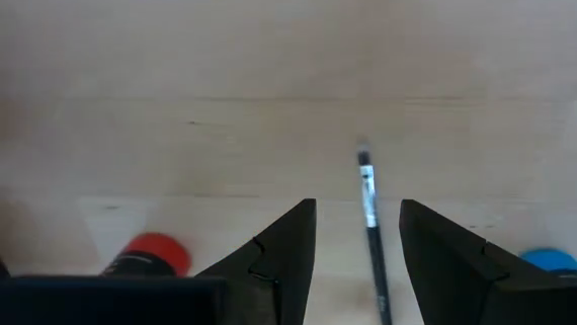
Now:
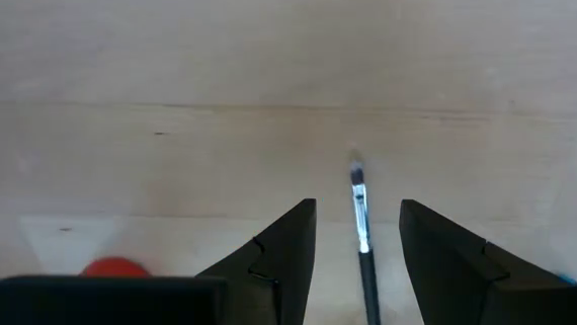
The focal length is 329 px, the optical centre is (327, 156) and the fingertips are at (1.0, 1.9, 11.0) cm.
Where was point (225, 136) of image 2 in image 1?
[249, 124]
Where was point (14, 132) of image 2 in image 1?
[69, 123]
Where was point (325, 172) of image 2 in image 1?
[335, 155]
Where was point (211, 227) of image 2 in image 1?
[237, 206]
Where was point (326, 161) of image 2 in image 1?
[336, 145]
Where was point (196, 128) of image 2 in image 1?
[224, 118]
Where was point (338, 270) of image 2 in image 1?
[347, 245]
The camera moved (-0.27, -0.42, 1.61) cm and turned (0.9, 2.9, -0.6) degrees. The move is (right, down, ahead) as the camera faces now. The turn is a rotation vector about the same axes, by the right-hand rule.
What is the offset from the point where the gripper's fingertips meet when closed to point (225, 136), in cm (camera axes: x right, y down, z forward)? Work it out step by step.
Same point in image 1: (249, 124)
Lens distortion: small
With the camera's turn undone = (249, 124) rotated by (-0.9, -2.9, 0.6) degrees = (232, 128)
Shift in y = 128 − 136 = -8 px, too small to triangulate
Estimated depth ≈ 11.8 cm
Right of the camera = (x − centre x) × depth ÷ focal length = (225 − 327) × 11.8 ÷ 329 = -3.7 cm
Down from the camera = (y − centre y) × depth ÷ focal length = (136 − 156) × 11.8 ÷ 329 = -0.7 cm
From the fingertips = (right, down, depth) − fingertips = (-3.7, -0.7, 11.8) − (1.0, 1.9, 11.0) = (-4.7, -2.6, 0.8) cm
Would the fingertips close on that exact spot? no
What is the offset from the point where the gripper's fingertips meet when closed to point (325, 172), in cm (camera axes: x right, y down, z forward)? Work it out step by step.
Same point in image 1: (335, 155)
Lens distortion: small
With the camera's turn undone = (335, 155) rotated by (-0.9, -2.9, 0.6) degrees = (318, 160)
Shift in y = 160 − 172 = -12 px
Pixels from centre = 160 − 156 = 4 px
Depth = (focal length × move down − pixels from centre × move ahead) ÷ shift = (329 × (-0.42) − 4 × 1.61) ÷ (-12) = (-138.18 − 6.44) ÷ (-12) = -144.62 ÷ (-12) = 12.1 cm
Right of the camera = (x − centre x) × depth ÷ focal length = (325 − 327) × 12.1 ÷ 329 = -0.1 cm
Down from the camera = (y − centre y) × depth ÷ focal length = (172 − 156) × 12.1 ÷ 329 = 0.6 cm
From the fingertips = (right, down, depth) − fingertips = (-0.1, 0.6, 12.1) − (1.0, 1.9, 11.0) = (-1.1, -1.3, 1.1) cm
Would the fingertips close on that exact spot? maybe
